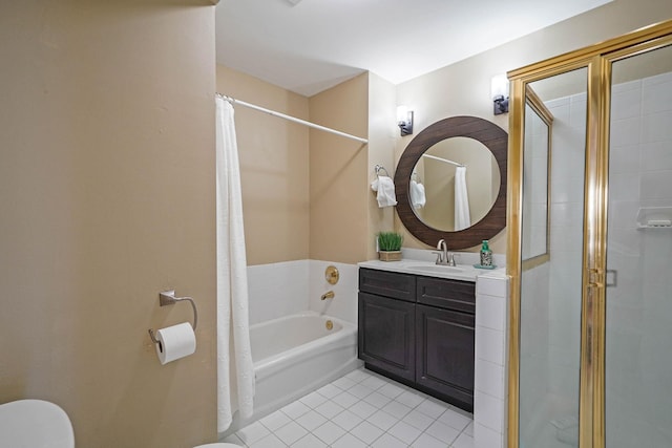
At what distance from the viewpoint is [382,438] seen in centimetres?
176

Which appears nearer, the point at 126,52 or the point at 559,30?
the point at 126,52

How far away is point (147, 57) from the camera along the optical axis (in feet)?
3.95

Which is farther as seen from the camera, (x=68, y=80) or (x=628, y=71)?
(x=628, y=71)

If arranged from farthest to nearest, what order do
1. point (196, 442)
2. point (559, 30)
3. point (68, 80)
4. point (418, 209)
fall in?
point (418, 209) > point (559, 30) > point (196, 442) > point (68, 80)

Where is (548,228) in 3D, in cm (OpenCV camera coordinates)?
(117, 2, 167)

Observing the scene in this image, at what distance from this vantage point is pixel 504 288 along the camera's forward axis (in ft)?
5.07

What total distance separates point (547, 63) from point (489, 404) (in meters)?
1.75

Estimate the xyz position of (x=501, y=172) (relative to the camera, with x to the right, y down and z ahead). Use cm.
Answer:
(123, -38, 226)

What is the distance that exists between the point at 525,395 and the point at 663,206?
1.19m

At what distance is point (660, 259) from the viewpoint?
5.08ft

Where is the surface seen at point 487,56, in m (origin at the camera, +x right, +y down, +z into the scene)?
(1.15, -1.27, 2.29)

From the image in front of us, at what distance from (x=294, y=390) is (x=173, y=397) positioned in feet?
3.34

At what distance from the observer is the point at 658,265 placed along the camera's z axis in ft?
5.08

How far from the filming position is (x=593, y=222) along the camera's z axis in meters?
1.43

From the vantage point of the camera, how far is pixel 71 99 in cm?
104

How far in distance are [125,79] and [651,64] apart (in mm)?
2295

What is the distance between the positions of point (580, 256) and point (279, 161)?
237 cm

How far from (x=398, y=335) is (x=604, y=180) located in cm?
156

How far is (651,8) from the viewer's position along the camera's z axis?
1.68 meters

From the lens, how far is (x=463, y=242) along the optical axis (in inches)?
95.2

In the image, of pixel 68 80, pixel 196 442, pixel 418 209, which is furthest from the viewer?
pixel 418 209

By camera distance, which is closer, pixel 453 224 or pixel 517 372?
pixel 517 372
